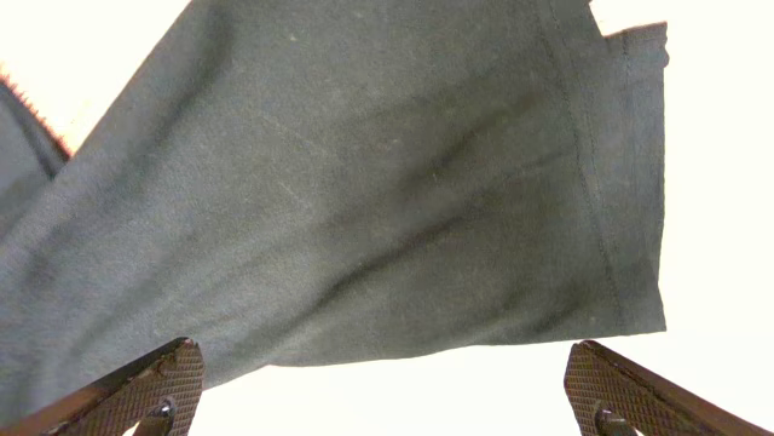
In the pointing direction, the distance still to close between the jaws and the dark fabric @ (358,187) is 11.3 cm.
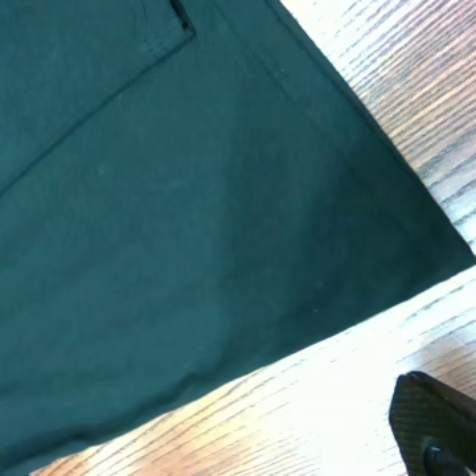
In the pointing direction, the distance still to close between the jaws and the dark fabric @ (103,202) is 16.6 cm.
